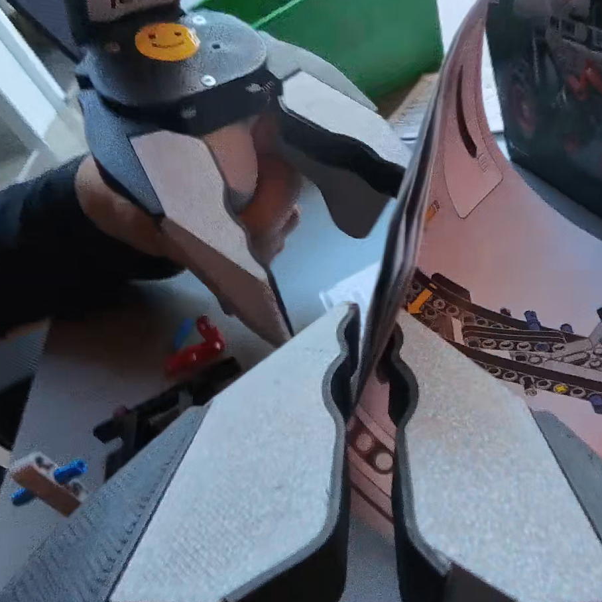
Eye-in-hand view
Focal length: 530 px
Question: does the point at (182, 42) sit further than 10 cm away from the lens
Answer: yes

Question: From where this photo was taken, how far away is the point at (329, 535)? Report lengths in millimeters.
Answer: Looks like 69 mm.

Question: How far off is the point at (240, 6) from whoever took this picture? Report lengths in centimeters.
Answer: Close to 60.4 cm.

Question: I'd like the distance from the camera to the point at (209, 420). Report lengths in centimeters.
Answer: Roughly 9.5 cm from the viewpoint.

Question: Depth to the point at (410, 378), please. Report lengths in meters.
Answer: It's 0.101 m away.

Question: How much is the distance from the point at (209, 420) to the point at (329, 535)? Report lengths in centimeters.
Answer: About 3.3 cm.

